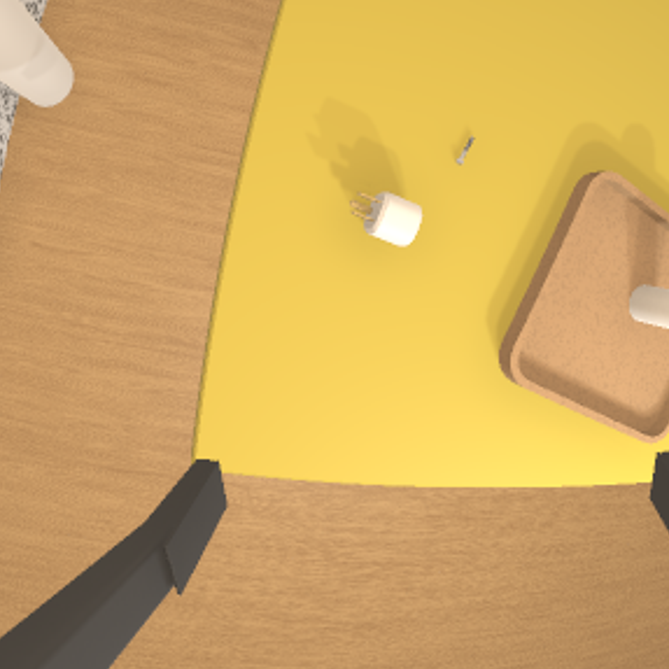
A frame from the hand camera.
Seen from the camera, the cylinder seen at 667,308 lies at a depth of 42.8 centimetres.
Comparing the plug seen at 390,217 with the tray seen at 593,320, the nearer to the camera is the plug.
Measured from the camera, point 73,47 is 85.5 centimetres away.
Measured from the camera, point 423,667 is 127.5 centimetres away.
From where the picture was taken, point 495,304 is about 44.6 centimetres away.
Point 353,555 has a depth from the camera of 116.3 centimetres.
